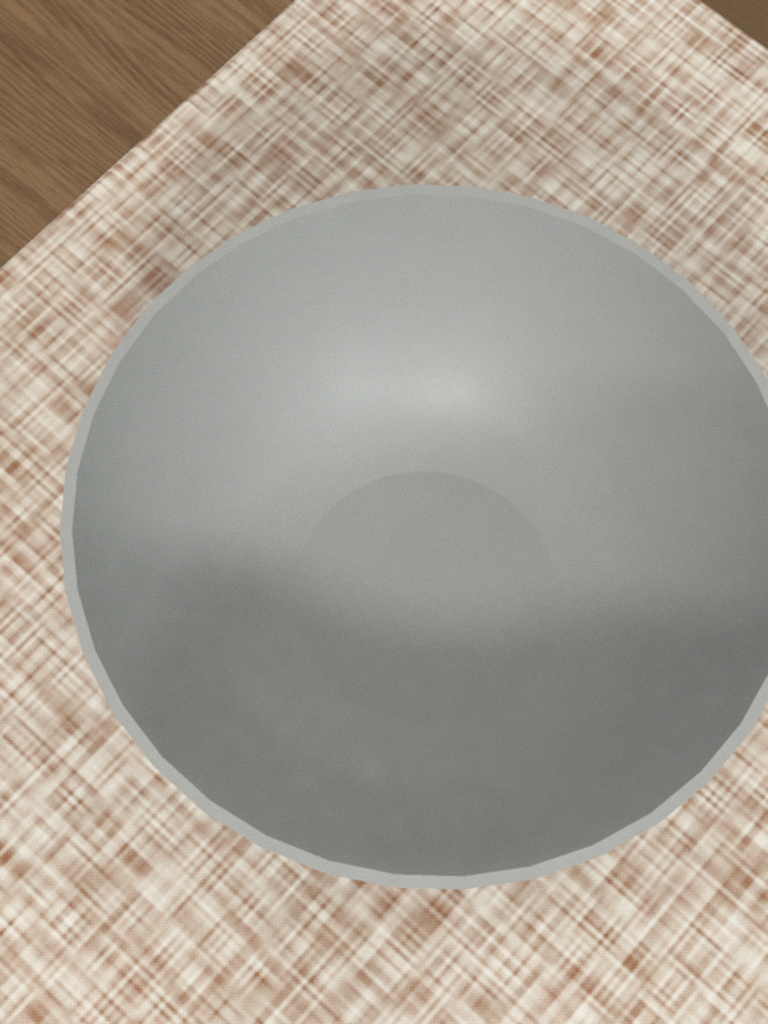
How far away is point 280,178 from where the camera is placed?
0.554 meters

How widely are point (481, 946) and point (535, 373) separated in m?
0.161

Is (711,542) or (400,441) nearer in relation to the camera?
(711,542)

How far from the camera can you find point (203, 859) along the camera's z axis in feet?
1.577

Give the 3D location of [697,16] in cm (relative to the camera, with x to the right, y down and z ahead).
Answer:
(10.2, -16.2, 57.7)

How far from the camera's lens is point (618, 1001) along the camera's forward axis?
46.9 cm

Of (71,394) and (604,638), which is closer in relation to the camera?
(604,638)

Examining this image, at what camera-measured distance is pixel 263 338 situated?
0.493 m

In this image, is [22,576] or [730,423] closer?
[730,423]

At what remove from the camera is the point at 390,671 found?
0.495 meters

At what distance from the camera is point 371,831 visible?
45.4 cm

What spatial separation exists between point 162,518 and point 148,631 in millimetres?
34

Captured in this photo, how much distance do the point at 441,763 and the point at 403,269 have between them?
13.7 centimetres

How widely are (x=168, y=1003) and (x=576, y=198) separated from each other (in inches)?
10.65

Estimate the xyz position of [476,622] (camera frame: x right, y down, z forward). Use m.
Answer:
(0.026, 0.031, 0.501)

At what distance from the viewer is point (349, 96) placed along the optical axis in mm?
565

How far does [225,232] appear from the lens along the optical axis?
547 mm
